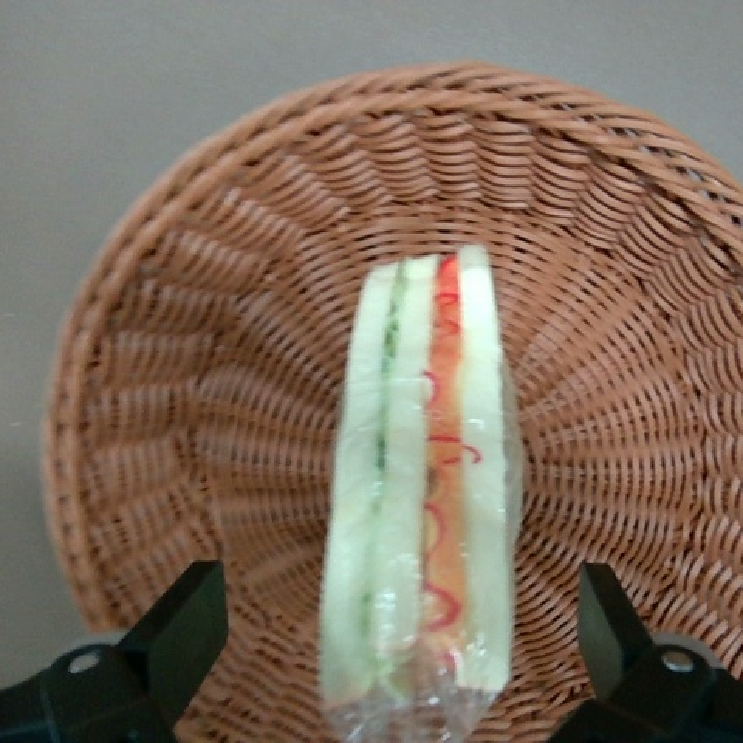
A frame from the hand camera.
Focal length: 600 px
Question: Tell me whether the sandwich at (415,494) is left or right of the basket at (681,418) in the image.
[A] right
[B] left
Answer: [B]

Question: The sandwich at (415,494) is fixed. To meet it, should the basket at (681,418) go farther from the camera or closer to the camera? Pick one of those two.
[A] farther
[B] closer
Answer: [B]

